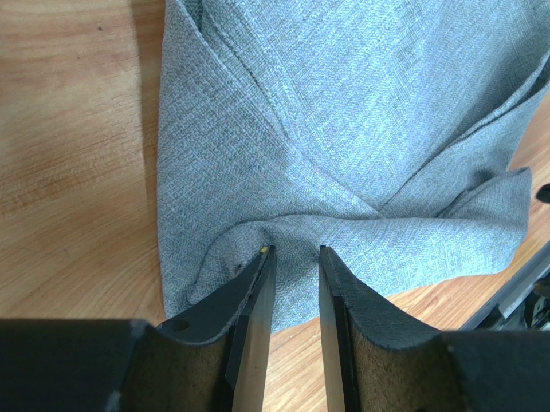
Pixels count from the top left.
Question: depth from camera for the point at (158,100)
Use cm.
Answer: That's 12.1 cm.

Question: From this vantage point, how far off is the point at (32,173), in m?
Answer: Roughly 0.108 m from the viewpoint.

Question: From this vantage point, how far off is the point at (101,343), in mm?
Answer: 33 mm or so.

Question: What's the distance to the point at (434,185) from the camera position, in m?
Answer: Somewhere near 0.213 m.

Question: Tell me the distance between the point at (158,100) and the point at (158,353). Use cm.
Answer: approx 10.0 cm

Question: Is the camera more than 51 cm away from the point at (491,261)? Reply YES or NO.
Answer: NO.

